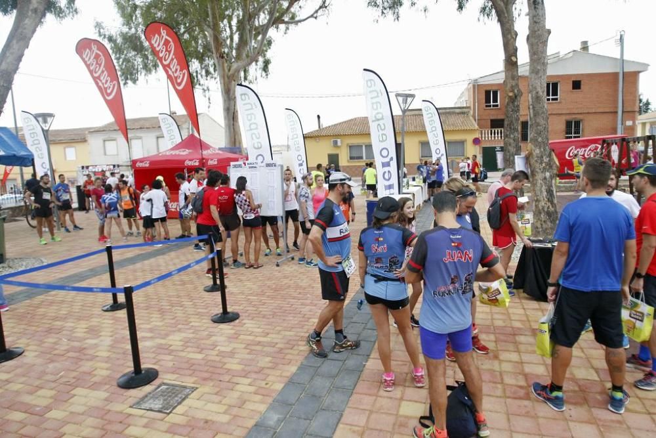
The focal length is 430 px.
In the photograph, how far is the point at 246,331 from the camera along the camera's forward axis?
5.08 metres

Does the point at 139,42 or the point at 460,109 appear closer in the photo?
the point at 139,42

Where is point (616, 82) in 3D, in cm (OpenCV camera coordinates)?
(2478, -1170, 3662)

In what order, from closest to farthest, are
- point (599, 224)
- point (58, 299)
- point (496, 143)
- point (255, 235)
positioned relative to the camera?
point (599, 224) → point (58, 299) → point (255, 235) → point (496, 143)

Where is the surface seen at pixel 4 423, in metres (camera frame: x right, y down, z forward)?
(-2.59, 1.64, 3.42)

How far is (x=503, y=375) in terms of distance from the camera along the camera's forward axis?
3793mm

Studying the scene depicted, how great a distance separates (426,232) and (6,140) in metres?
11.0

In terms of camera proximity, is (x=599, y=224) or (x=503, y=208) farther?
(x=503, y=208)

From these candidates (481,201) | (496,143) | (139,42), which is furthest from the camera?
(496,143)

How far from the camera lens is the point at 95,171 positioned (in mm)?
31062

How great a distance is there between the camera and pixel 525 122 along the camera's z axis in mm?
37500

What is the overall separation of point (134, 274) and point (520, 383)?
23.1 feet

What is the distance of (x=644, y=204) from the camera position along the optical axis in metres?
3.42

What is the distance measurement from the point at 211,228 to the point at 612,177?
6.01 metres

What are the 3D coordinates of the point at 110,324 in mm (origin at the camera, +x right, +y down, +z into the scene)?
(-2845, 1373, 5586)

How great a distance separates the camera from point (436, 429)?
2.83 meters

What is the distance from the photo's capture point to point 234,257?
27.5 feet

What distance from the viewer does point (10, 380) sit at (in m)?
4.16

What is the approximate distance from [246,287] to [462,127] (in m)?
33.9

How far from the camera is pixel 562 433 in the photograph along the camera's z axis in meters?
2.96

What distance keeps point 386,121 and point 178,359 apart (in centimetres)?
580

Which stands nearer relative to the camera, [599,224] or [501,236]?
[599,224]

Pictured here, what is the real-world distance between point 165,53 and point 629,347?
38.0 ft
